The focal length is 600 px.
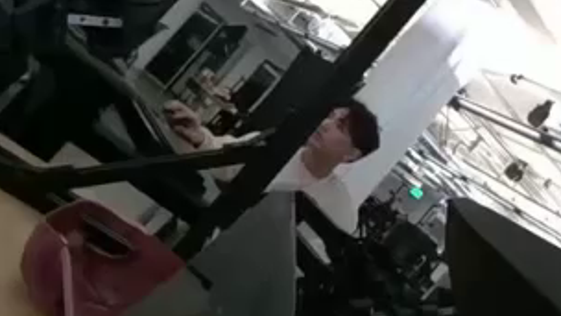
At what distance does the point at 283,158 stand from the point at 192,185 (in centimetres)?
41.9

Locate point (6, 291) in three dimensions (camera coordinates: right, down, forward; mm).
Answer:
(-269, 130, 619)

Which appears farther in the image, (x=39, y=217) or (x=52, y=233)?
(x=39, y=217)

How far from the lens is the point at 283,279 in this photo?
3.37 inches

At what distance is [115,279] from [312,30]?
4.759 metres

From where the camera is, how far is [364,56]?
0.842m

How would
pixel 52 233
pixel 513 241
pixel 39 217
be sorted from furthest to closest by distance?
pixel 39 217 → pixel 52 233 → pixel 513 241

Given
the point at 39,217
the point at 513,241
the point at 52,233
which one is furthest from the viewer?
the point at 39,217

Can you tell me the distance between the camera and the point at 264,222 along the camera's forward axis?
0.093m

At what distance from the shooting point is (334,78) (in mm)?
840

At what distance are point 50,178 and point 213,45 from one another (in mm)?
3903

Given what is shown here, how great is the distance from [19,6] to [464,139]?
5.089m

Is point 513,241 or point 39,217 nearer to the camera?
point 513,241

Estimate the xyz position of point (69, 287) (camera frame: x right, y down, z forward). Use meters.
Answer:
(-0.198, 0.121, 0.588)

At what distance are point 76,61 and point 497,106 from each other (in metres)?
4.688

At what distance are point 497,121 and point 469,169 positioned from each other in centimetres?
50.0

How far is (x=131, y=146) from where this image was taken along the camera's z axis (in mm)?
1319

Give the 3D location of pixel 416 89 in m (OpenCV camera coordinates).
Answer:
(0.952, -0.479, 4.102)

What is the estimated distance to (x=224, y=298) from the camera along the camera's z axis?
0.069m

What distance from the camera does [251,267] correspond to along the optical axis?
0.078m

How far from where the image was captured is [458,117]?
536.6 centimetres

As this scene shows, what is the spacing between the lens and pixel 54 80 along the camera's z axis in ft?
3.950
